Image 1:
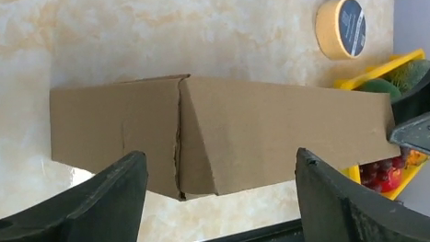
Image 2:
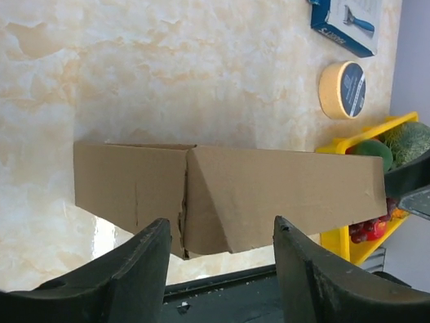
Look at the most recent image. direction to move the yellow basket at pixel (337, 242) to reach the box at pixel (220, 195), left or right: left
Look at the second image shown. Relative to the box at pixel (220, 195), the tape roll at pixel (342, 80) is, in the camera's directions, 21.2 cm to the right, 18.4 cm up and 36.8 cm forward.
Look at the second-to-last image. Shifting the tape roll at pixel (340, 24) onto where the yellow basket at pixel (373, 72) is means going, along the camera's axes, 6.9 cm to the right, 7.2 cm down and 3.6 cm forward.
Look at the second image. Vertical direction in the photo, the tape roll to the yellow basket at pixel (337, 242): down.
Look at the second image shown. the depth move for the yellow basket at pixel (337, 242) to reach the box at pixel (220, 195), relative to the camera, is closer
